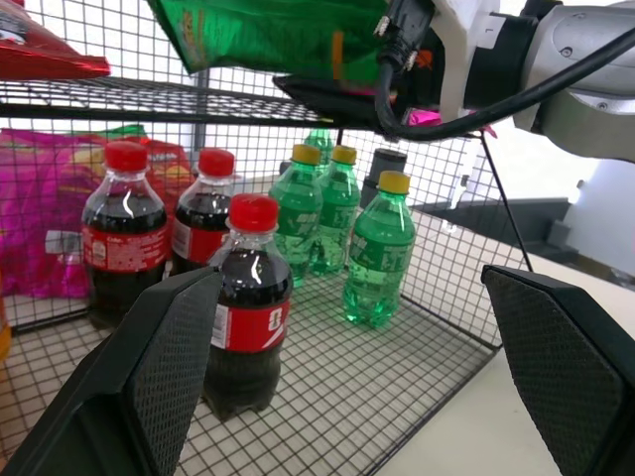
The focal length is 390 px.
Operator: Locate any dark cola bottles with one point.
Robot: 243,298
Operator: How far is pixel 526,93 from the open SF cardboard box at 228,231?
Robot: I don't see the open SF cardboard box anywhere in the frame.
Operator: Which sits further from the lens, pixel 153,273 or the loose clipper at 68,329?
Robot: I can't answer that: there isn't a loose clipper in the photo.
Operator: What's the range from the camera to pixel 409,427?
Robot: 291 mm, roughly.
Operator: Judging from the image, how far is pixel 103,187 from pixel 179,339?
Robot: 263 mm
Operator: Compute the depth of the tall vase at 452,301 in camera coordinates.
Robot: I can't spot any tall vase.
